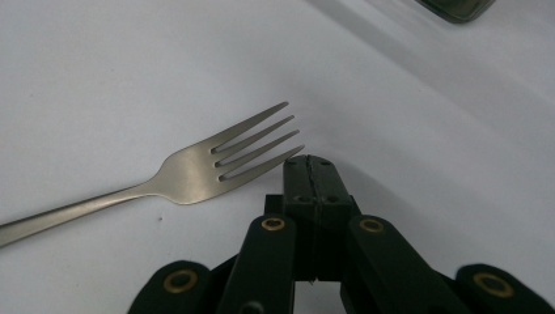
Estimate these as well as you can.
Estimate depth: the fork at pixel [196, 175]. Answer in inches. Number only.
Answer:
4.6
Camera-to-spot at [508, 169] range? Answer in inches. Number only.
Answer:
4.5
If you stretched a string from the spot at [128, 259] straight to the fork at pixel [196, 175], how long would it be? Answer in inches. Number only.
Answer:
1.7
